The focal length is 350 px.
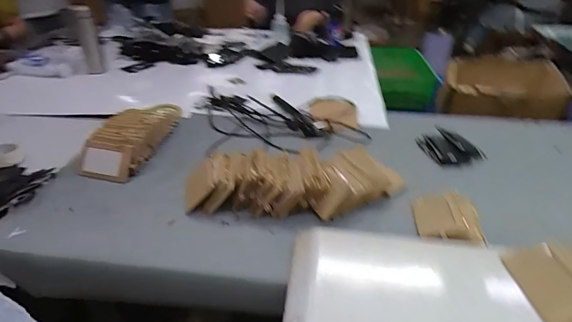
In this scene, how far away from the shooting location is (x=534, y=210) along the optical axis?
940 mm

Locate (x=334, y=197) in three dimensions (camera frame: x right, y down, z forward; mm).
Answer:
(82, 62, 594)

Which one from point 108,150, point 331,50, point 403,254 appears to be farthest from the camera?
point 331,50

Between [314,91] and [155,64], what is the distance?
1.872 ft

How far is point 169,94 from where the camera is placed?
1199 millimetres

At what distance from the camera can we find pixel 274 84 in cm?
123.9

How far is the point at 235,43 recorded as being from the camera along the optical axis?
56.34 inches

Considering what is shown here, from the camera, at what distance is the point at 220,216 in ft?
2.035

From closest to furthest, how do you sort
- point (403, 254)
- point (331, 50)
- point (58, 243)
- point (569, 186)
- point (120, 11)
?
1. point (403, 254)
2. point (58, 243)
3. point (569, 186)
4. point (120, 11)
5. point (331, 50)

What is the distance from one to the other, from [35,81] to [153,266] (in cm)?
79.6

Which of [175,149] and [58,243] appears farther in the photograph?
[175,149]

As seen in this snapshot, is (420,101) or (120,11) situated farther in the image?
(420,101)

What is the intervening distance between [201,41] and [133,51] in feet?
1.053

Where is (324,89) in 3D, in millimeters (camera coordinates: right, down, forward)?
(150, -276, 1376)

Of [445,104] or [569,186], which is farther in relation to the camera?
[445,104]

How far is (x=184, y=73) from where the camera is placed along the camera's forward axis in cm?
123.5

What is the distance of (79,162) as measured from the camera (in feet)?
2.316

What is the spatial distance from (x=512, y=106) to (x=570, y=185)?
1.873 ft

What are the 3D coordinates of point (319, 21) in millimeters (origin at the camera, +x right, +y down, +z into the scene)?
(156, -658, 1667)

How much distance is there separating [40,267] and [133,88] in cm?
73.5

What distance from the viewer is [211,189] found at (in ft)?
2.005

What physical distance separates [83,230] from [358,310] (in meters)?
0.442

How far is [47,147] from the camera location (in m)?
0.914
